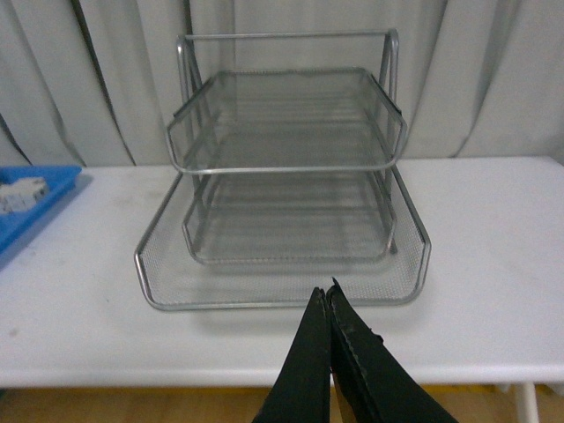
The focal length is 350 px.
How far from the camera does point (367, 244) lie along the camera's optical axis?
51.1cm

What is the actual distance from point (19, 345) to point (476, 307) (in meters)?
0.525

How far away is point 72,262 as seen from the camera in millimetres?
505

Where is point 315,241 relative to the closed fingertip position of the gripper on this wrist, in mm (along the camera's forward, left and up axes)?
(422, -41, -15)

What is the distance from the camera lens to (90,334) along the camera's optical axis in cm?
39.9

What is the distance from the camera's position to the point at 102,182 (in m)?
0.701

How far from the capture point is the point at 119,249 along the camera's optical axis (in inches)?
20.72

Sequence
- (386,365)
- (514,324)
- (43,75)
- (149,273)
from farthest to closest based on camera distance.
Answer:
(43,75)
(514,324)
(149,273)
(386,365)

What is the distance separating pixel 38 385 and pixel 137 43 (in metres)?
0.522

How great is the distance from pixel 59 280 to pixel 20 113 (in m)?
0.389

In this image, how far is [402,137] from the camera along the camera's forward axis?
13.85 inches

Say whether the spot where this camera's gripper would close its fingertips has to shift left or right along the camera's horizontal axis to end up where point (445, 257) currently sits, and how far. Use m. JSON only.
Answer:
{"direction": "right", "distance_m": 0.219}

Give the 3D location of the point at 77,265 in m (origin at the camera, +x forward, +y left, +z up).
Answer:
(0.499, 0.294, -0.072)

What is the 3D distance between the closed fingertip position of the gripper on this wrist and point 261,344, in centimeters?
30.3

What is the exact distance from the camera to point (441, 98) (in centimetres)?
63.3

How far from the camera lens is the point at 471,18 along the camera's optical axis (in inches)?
21.85

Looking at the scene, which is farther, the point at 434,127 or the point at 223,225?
the point at 434,127

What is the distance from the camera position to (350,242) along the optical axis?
517 millimetres

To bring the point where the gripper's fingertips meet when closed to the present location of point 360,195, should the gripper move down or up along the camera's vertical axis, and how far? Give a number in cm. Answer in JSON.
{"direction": "up", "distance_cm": 5.9}

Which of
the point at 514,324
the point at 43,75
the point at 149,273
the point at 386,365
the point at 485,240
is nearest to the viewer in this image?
the point at 386,365

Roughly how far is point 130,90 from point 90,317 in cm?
41.6

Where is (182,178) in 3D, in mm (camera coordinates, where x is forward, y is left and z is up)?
(419, 119, 45)

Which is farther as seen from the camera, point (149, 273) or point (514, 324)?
point (514, 324)

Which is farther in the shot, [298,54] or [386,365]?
[298,54]

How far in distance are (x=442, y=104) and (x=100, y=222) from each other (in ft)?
2.103

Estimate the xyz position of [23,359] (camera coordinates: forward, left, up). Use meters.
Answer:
(0.376, 0.280, -0.155)

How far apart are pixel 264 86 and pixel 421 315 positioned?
46.1 centimetres
